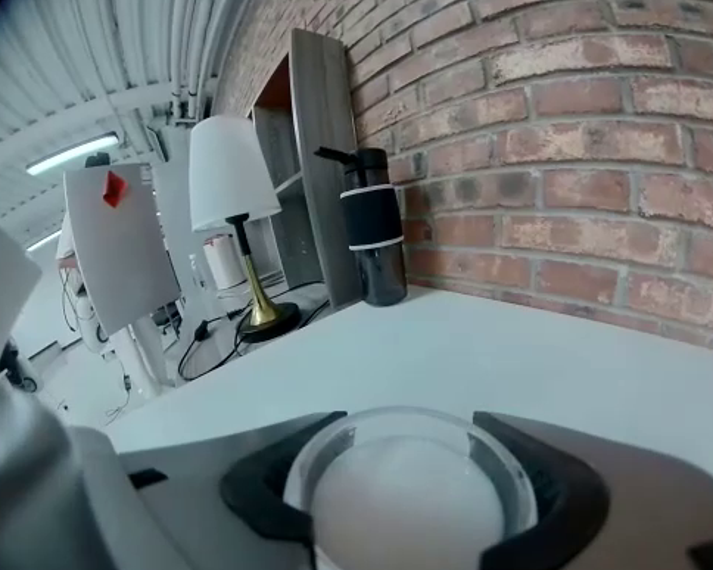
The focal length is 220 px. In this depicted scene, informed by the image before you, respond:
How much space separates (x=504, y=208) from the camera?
0.855 ft

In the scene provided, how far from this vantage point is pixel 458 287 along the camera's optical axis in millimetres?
361

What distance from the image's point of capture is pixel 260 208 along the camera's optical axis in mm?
348

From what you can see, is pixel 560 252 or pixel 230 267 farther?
pixel 230 267

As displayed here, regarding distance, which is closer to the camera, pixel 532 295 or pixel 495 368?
pixel 495 368

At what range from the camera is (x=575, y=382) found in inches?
4.95

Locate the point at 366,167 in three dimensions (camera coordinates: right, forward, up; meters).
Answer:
(0.009, 0.316, 0.175)

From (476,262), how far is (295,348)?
303mm

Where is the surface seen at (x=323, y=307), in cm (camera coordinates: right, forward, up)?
(-7.3, 49.1, -4.8)

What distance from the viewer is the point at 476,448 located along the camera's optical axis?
6.6 cm

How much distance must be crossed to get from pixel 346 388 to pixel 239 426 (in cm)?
11.1

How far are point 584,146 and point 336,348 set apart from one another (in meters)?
0.394

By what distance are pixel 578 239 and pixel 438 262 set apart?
230 mm

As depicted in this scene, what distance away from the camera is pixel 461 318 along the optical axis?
0.916 ft

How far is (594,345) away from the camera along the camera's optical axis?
152 mm

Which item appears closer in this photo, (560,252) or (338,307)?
(560,252)

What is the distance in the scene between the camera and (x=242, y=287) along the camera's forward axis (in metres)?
0.880
